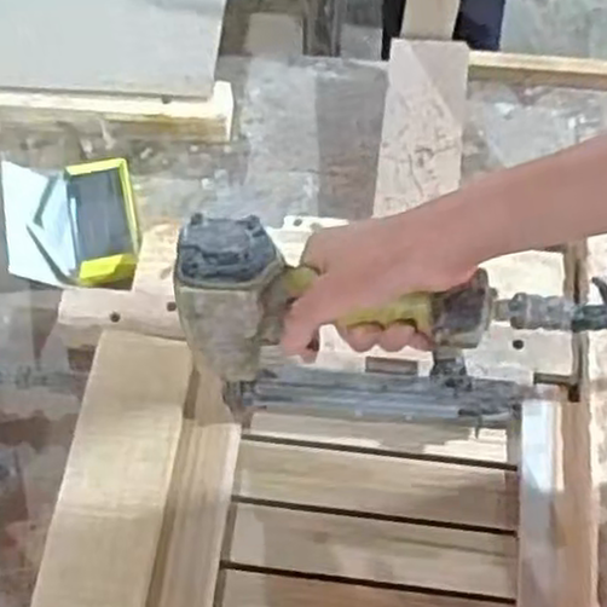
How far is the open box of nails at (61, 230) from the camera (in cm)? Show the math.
Endpoints: (4, 222), (138, 222)
Actual span ≈ 12.1 cm
Span in pixels = 138 - 4 = 134 px
Focal length ≈ 860 px
Depth = focal length * actual span / span in pixels = 860 * 12.1 / 134 = 77.7 cm
